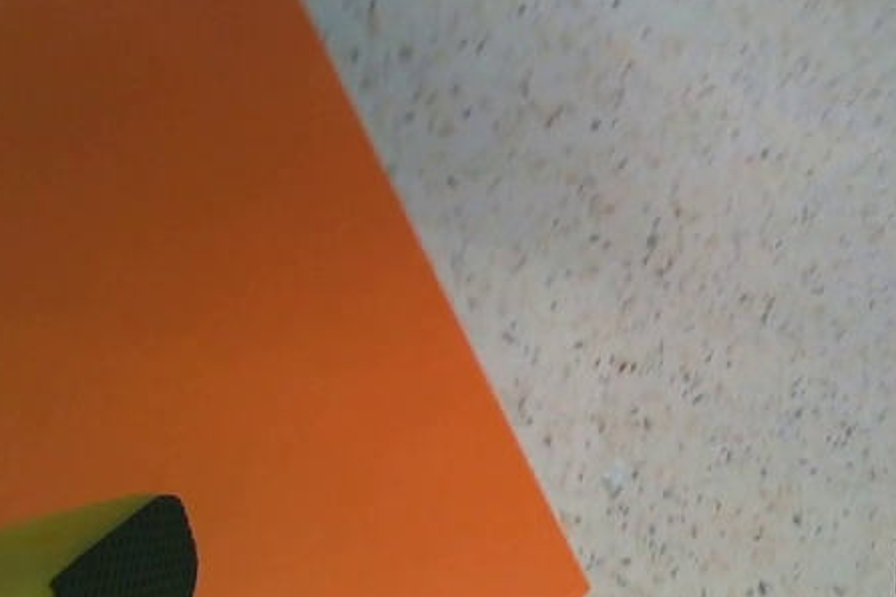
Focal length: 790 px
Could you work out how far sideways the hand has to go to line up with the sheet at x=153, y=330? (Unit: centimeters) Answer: Estimate: 8.1cm left.
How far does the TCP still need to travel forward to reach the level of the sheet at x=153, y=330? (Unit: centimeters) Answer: Roughly 6.6cm ahead of the tips.
